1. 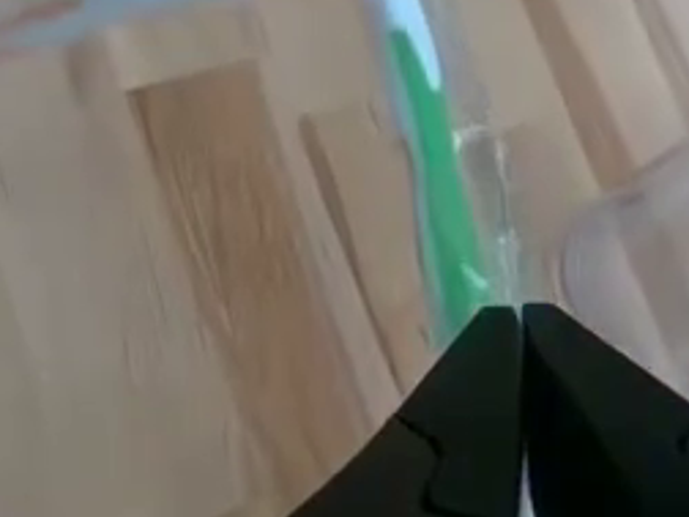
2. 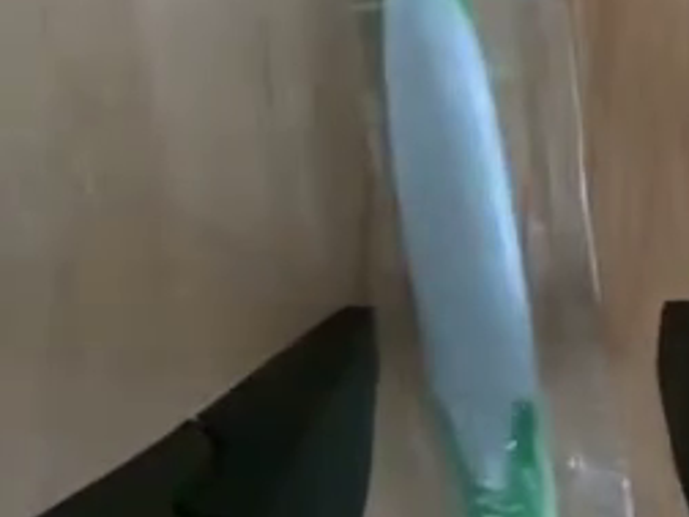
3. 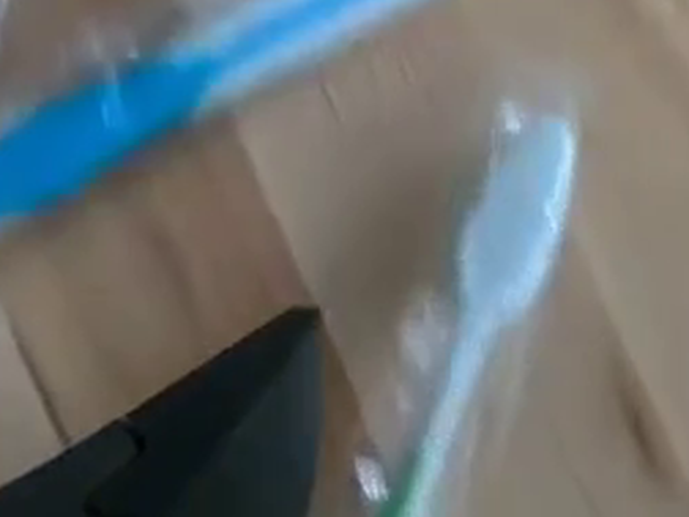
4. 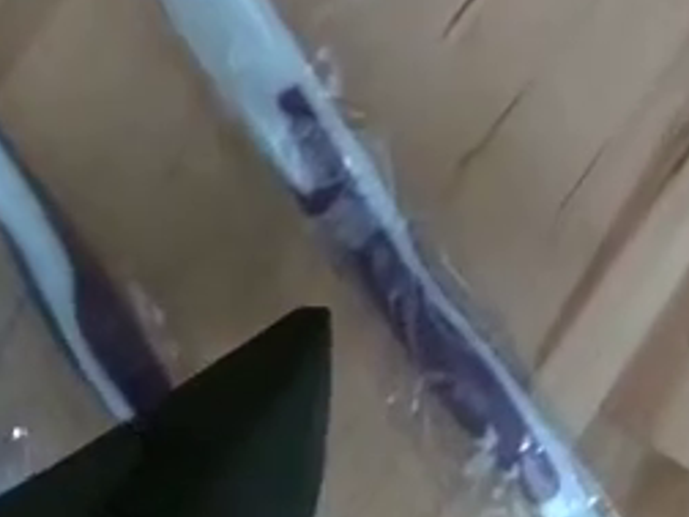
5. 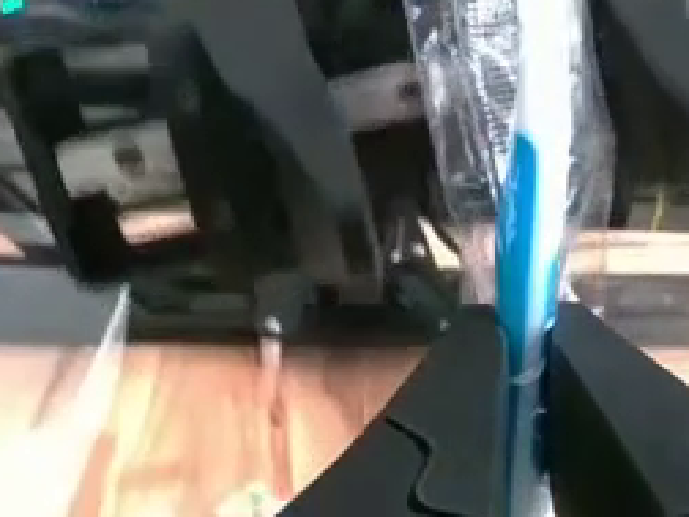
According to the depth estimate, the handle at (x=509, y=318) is 96 mm from the camera.
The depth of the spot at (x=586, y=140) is 101 mm.
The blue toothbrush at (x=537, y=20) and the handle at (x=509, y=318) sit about 34 mm from each other.
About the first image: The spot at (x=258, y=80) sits 262 mm from the camera.
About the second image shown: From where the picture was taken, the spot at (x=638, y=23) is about 99 mm away.
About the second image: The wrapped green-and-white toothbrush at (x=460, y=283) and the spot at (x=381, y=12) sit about 32 mm from each other.
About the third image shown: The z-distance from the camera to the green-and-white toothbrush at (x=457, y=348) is 140 mm.
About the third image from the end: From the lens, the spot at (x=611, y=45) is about 143 mm away.
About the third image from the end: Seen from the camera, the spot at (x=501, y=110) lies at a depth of 142 mm.
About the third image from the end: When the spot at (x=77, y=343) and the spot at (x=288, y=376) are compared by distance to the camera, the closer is the spot at (x=288, y=376).
